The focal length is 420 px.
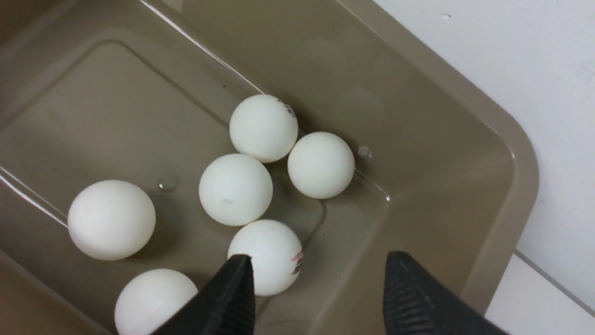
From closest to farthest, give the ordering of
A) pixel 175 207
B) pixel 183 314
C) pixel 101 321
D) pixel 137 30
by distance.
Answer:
pixel 183 314
pixel 101 321
pixel 175 207
pixel 137 30

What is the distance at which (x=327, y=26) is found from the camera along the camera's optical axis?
214 mm

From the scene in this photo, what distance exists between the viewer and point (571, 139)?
208mm

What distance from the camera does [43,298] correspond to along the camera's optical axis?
8.07 inches

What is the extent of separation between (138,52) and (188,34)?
0.033m

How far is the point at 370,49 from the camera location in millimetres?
210

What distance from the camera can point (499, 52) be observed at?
19.4 centimetres

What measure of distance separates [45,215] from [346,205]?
0.169 meters

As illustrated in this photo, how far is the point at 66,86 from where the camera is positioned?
244 millimetres

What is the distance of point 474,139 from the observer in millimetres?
218

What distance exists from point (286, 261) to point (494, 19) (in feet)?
0.488

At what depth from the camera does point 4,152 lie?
226mm

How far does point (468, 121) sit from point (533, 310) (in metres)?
0.159

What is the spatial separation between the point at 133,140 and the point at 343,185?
0.124 metres

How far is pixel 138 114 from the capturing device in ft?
0.819

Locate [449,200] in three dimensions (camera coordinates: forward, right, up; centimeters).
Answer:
(23.7, 8.0, -1.5)

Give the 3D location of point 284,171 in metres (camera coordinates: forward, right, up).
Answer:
(0.261, -0.014, 0.002)

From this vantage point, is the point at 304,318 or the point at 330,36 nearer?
the point at 330,36

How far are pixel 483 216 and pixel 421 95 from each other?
0.067m

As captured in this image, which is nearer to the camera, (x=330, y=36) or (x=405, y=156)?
(x=330, y=36)

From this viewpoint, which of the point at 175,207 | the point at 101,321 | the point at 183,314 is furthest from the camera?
the point at 175,207

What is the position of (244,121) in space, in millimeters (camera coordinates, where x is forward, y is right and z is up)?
(232, -34, 30)

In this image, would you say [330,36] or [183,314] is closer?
[183,314]
